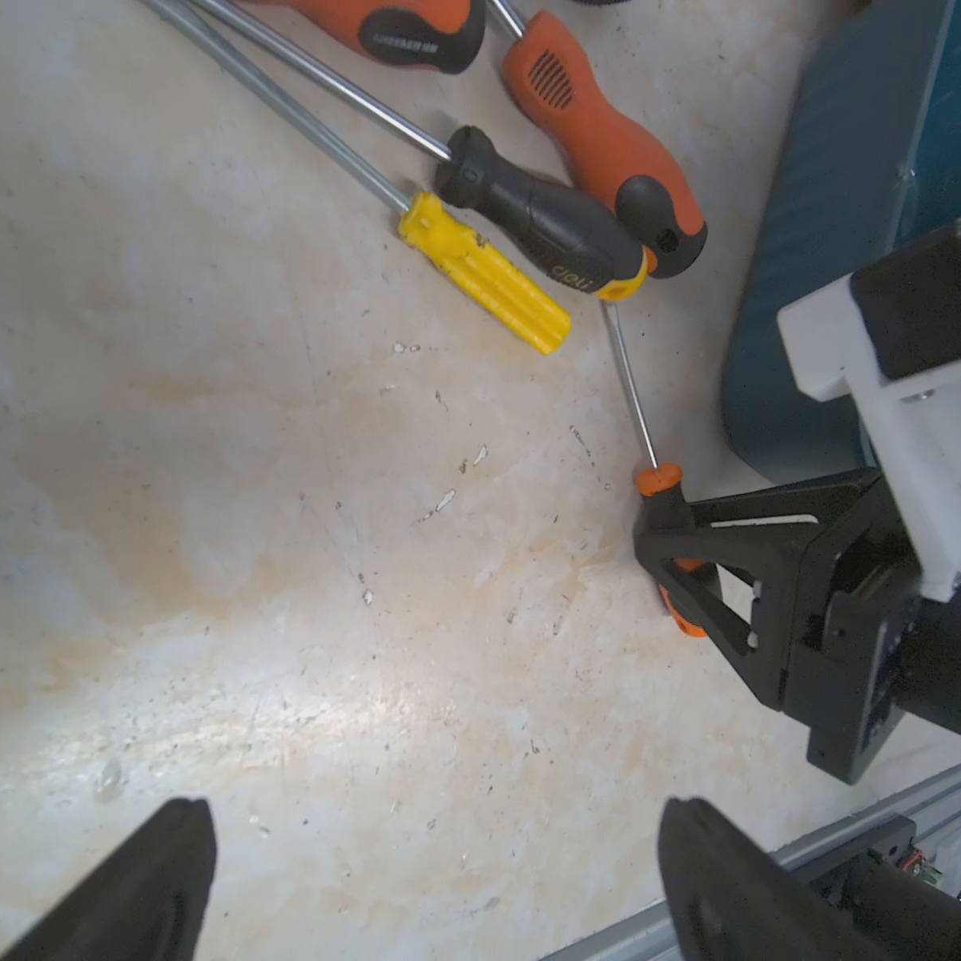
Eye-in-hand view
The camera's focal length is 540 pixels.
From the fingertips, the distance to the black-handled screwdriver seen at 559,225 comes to 17.0 cm.
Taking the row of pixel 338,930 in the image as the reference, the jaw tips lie above it.
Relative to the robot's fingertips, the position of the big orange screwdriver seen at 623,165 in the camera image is higher.
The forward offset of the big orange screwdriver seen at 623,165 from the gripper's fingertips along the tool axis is 15.9 cm.
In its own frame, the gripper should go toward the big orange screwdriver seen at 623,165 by 7.3 cm to the right and 10.2 cm up.
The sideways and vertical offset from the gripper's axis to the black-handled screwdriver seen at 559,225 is 4.8 cm to the right and 8.5 cm up.
